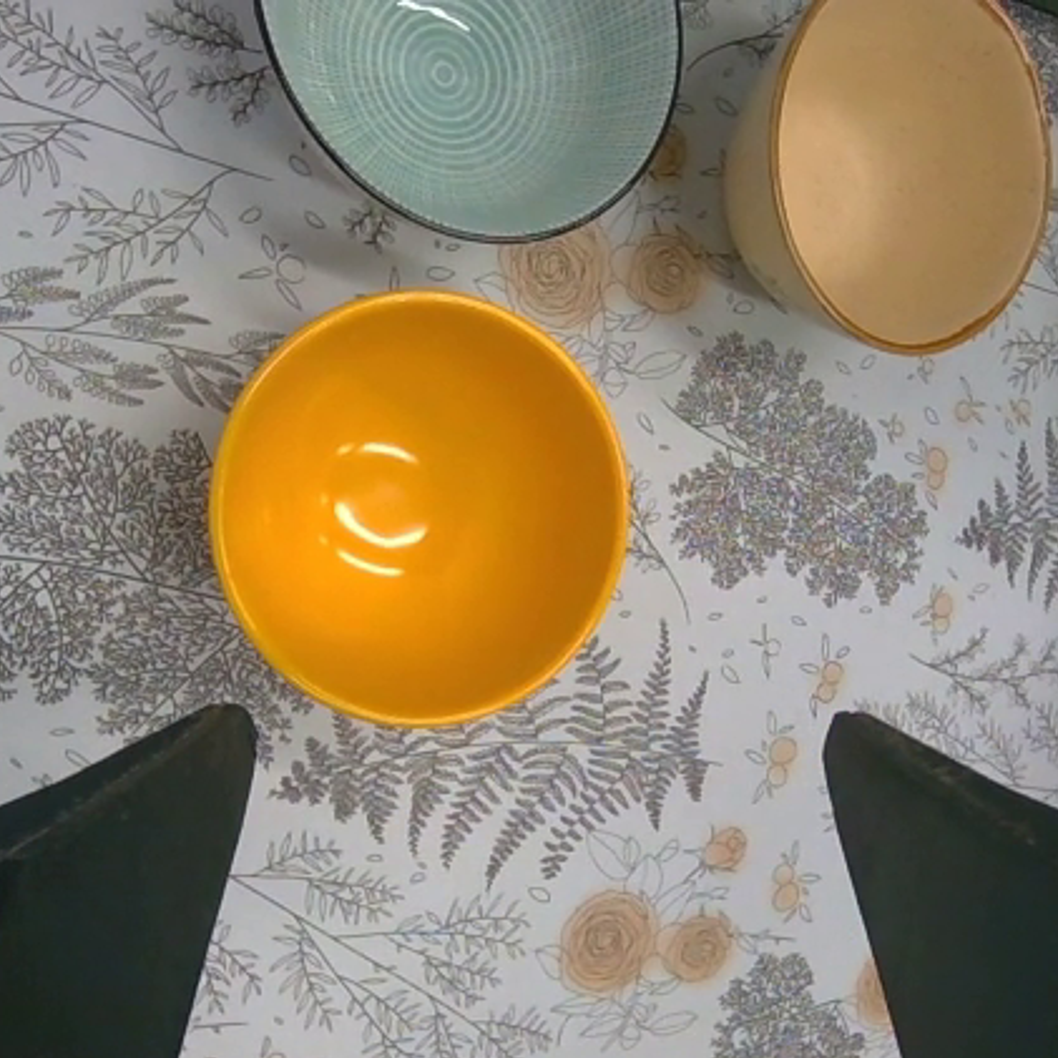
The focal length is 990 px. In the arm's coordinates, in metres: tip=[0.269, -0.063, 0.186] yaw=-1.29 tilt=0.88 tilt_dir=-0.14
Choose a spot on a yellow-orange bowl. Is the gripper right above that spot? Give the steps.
Yellow-orange bowl: at (418, 508)
Where the gripper would land: (338, 639)
Error right in the picture ≈ 0.030 m
Error up in the picture ≈ 0.034 m
Picture right, in the arm's axes = (cos(yaw), sin(yaw)) = (cos(-1.29), sin(-1.29)) = (0.277, -0.961)
Picture up, in the arm's axes = (-sin(yaw), cos(yaw)) = (0.961, 0.277)
Move = error right × picture right + error up × picture up = 0.030 × (0.277, -0.961) + 0.034 × (0.961, 0.277) = (0.041, -0.019) m
Goal = tip + move = (0.269, -0.063) + (0.041, -0.019) = (0.310, -0.082) m
Distance to move = √(0.041² + (-0.019)²) = 0.045 m
Lined up (within 0.02 m)? 0.045 ≥ 0.02, so no
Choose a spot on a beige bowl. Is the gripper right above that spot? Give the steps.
Beige bowl: at (885, 187)
Where the gripper would land: (338, 639)
Error right in the picture ≈ 0.202 m
Error up in the picture ≈ 0.149 m
Picture right, in the arm's axes = (cos(yaw), sin(yaw)) = (cos(-1.29), sin(-1.29)) = (0.277, -0.961)
Picture up, in the arm's axes = (-sin(yaw), cos(yaw)) = (0.961, 0.277)
Move = error right × picture right + error up × picture up = 0.202 × (0.277, -0.961) + 0.149 × (0.961, 0.277) = (0.199, -0.153) m
Goal = tip + move = (0.269, -0.063) + (0.199, -0.153) = (0.468, -0.216) m
Distance to move = √(0.199² + (-0.153)²) = 0.251 m
Lined up (within 0.02 m)? 0.251 ≥ 0.02, so no
